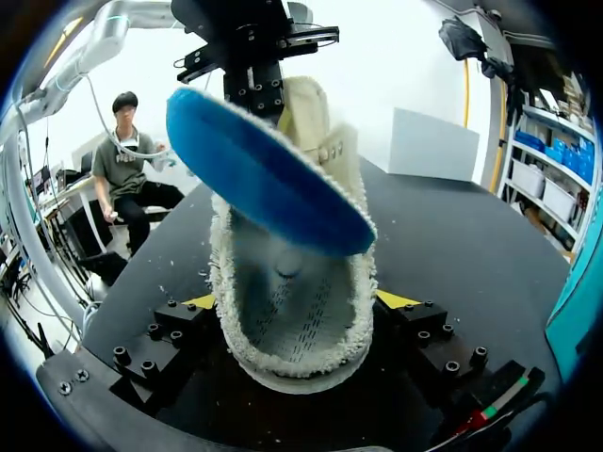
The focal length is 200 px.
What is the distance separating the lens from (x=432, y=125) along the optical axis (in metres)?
0.324

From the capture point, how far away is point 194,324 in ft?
0.219

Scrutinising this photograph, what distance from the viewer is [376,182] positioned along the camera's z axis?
12.94 inches

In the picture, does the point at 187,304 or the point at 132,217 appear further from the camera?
the point at 132,217

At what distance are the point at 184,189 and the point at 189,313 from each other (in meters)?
1.902

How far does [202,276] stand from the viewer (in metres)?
0.139

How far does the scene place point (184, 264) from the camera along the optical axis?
0.491 ft

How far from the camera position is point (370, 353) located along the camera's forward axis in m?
0.086

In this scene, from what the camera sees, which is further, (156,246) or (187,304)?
(156,246)

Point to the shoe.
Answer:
[293, 325]

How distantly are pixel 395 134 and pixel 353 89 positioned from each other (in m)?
1.332

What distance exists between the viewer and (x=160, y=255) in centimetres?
15.7

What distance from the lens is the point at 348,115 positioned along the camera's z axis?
1.414 m

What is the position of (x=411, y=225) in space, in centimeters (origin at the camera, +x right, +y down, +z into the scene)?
(12.5, 0.2, 20.5)

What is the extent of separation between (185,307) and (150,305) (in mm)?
69

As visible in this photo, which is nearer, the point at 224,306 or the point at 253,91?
the point at 224,306

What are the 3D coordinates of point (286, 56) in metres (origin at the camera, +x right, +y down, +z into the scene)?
(-0.012, -0.121, 0.106)

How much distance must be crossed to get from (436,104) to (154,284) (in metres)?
2.158
